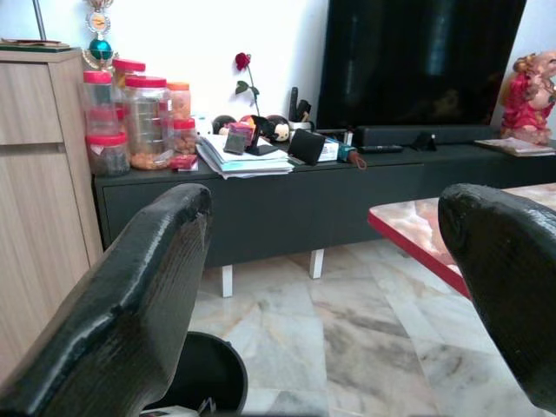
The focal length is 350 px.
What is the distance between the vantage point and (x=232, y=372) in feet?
2.752

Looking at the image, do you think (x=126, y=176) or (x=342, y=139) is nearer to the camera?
(x=126, y=176)

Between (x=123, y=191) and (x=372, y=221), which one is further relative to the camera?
(x=123, y=191)

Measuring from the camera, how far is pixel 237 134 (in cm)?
110.9

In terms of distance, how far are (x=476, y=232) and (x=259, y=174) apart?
1.016 meters

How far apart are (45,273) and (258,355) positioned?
2.210 ft

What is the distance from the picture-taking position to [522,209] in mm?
73

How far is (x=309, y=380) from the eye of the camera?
1.080m

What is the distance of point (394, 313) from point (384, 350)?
0.202 meters

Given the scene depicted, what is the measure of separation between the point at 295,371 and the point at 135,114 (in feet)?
3.066

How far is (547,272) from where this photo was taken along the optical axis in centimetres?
6.4

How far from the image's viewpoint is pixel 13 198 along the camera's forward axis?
30.26 inches

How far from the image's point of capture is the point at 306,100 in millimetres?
1536

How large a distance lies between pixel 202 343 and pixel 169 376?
88.9 centimetres

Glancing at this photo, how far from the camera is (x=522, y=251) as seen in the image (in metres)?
0.070

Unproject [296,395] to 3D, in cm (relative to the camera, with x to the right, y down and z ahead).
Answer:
(6.2, 56.4, 103.0)

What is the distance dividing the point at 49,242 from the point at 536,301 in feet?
3.162

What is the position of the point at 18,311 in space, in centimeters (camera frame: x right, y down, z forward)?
(-63.5, 26.4, 86.6)

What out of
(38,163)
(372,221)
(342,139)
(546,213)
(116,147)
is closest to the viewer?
(546,213)

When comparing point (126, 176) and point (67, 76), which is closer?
point (67, 76)

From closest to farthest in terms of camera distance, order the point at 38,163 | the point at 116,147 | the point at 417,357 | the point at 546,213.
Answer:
1. the point at 546,213
2. the point at 38,163
3. the point at 116,147
4. the point at 417,357

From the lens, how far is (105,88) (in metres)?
0.969

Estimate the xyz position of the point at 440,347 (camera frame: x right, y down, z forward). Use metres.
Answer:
(0.576, 0.497, 1.214)
